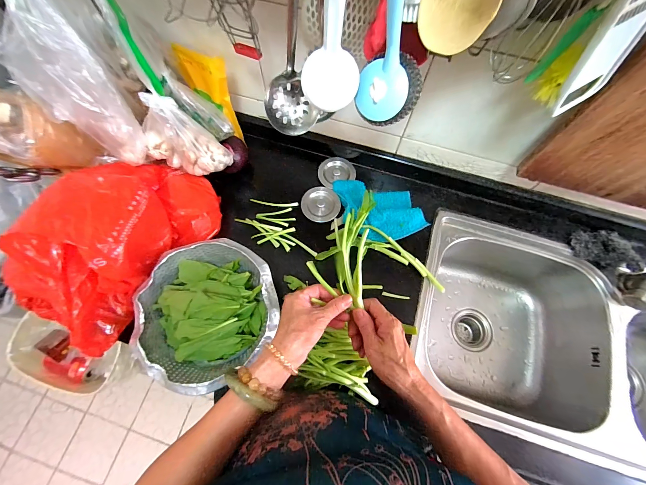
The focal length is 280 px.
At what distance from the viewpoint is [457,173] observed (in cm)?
66.3

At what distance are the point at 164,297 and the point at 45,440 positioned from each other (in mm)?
1460

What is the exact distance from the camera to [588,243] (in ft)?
2.09

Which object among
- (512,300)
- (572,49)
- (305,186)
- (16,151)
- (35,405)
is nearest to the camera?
(572,49)

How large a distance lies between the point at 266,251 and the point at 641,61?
24.10 inches

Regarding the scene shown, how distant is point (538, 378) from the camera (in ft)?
2.39

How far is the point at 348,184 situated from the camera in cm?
66.6

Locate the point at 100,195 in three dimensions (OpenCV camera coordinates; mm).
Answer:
(-312, -66, 398)

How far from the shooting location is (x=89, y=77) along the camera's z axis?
1.273 ft

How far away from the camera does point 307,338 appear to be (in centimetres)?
36.1

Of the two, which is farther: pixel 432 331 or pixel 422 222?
pixel 432 331

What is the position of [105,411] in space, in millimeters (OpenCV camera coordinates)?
(-961, 746, 1251)

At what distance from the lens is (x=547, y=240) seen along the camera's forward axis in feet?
2.19

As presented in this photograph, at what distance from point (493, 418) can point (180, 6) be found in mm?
872

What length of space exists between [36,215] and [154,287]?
20.5cm

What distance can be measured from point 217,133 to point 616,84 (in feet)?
2.04

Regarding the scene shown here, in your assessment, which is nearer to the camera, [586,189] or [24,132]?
[24,132]

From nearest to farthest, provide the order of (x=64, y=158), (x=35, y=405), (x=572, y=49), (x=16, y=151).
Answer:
(x=572, y=49), (x=16, y=151), (x=64, y=158), (x=35, y=405)

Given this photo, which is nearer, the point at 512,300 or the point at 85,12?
the point at 85,12

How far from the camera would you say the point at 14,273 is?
0.44m

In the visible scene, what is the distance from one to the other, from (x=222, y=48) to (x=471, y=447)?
0.74 metres

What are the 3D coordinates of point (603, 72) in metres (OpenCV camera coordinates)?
(0.344, -0.208, 0.347)

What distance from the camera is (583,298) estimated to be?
684mm
